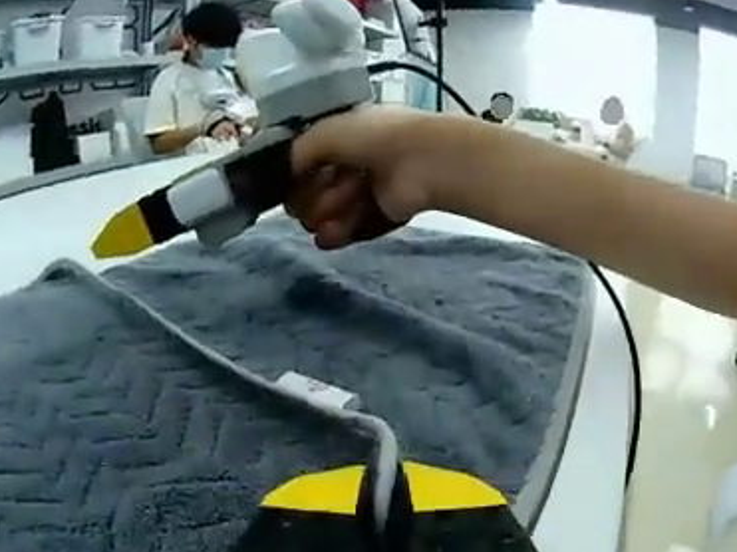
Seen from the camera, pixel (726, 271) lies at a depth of 17.6 centimeters.
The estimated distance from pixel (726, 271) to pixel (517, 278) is 14.4 centimeters.
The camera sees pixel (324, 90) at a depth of 21.0 centimeters.
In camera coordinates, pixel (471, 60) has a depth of 463.8 centimeters.
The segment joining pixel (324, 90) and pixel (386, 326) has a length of 13.1 centimeters.
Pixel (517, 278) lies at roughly 27.8 centimeters from the camera.
